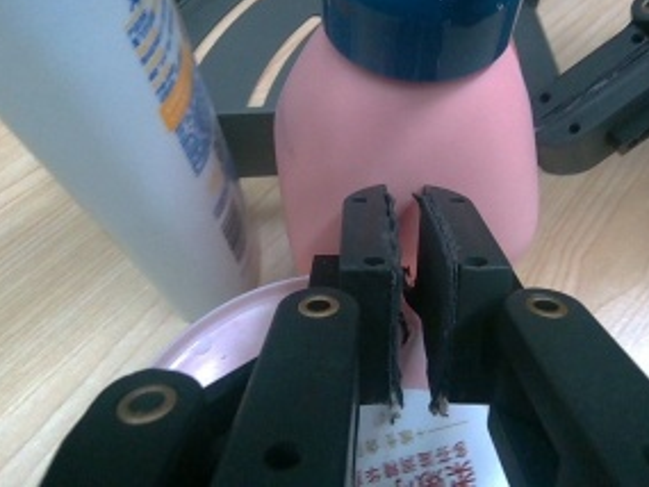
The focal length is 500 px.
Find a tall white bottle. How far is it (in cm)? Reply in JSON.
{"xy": [46, 17], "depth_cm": 7.3}
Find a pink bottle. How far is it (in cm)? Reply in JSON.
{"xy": [406, 112], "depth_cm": 10.4}
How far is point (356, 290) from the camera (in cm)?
7.8
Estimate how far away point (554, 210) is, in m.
0.21
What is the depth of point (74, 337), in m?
0.18
